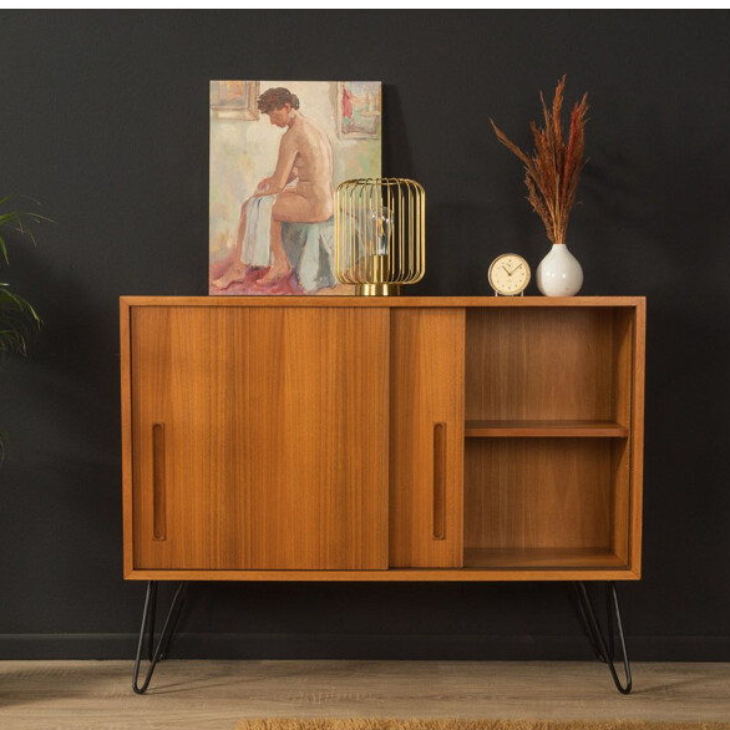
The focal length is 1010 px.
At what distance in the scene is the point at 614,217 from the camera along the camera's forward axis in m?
3.49

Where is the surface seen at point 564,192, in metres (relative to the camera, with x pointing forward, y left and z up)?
(3.28, -0.65, 0.56)

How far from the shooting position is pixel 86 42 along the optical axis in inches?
137

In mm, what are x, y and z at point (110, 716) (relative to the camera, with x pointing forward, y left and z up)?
(3029, 766, -1058)

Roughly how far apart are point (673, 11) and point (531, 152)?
0.68 metres

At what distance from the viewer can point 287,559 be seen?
10.3 feet

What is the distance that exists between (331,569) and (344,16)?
1.86 meters

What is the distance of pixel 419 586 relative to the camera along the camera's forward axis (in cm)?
354

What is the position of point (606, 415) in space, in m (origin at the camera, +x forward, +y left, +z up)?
(3.45, -0.83, -0.17)

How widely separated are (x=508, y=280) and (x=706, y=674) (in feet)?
4.93

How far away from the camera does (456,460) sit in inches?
124

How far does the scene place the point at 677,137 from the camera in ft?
11.4

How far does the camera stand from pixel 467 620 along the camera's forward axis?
353cm

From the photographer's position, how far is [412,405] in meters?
3.14

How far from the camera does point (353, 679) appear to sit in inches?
131

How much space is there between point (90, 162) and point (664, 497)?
2.31 m

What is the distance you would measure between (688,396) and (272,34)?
1.91 metres

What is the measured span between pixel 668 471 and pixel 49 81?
8.31ft
